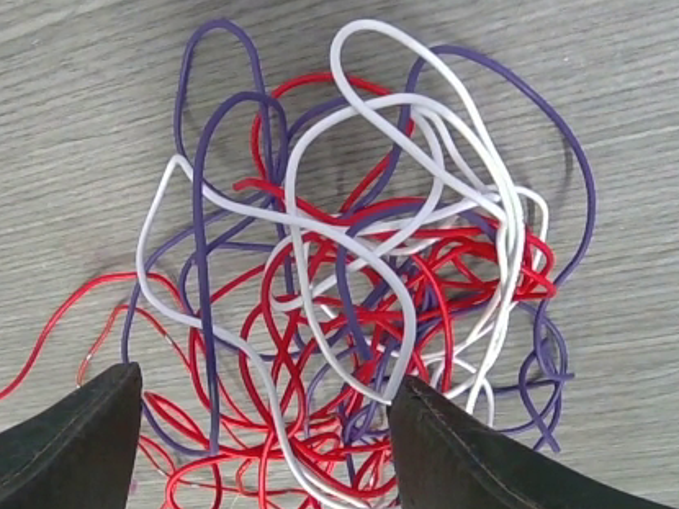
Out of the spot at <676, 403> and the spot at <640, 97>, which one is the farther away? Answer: Looks like the spot at <676, 403>.
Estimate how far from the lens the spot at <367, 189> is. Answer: Close to 7.3 inches.
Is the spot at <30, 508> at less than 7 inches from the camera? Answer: yes
